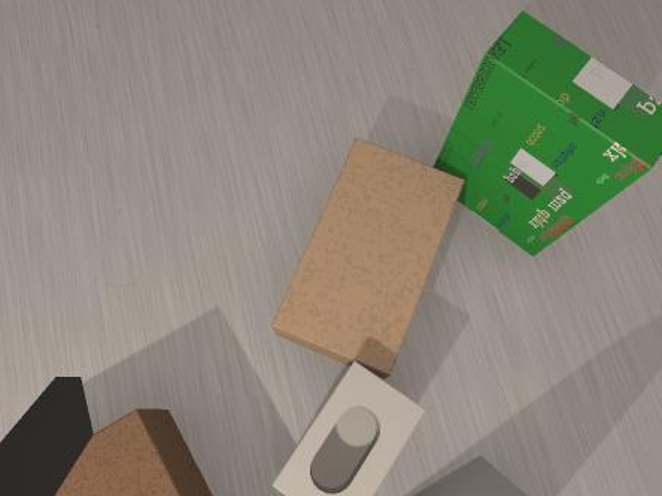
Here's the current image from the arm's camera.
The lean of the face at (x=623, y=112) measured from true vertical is 90°.
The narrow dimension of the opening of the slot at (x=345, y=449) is 22 millimetres.
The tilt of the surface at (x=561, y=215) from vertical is 0°.
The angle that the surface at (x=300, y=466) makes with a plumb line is 90°.
